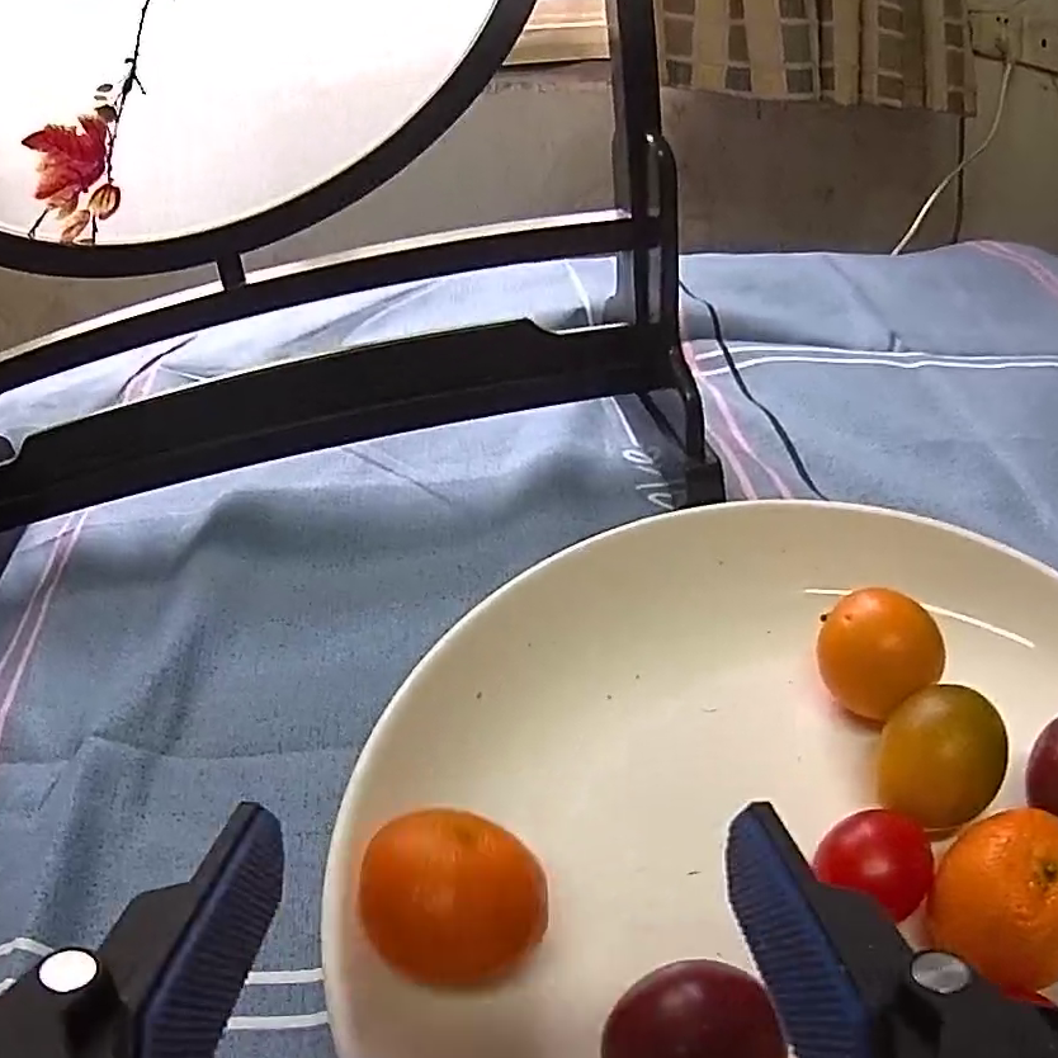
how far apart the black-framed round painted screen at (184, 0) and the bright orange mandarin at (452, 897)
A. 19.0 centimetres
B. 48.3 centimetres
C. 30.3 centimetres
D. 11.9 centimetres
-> C. 30.3 centimetres
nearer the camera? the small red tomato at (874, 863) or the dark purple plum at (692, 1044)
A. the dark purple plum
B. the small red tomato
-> A. the dark purple plum
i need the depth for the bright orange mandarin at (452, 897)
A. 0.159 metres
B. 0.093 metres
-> A. 0.159 metres
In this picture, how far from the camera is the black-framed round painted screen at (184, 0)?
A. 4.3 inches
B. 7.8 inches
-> B. 7.8 inches
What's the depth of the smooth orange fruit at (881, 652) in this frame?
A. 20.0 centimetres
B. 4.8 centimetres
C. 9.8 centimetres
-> A. 20.0 centimetres
